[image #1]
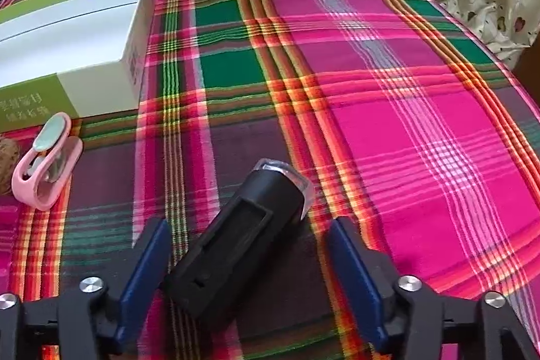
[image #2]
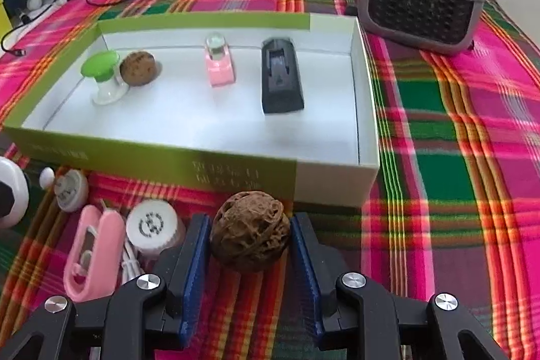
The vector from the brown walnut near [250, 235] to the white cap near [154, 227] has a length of 56 mm.
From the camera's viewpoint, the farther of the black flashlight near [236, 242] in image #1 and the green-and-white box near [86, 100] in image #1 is the green-and-white box.
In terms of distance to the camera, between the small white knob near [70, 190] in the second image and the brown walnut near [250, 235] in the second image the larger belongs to the small white knob.
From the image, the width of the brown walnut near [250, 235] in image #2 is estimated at 28 mm.
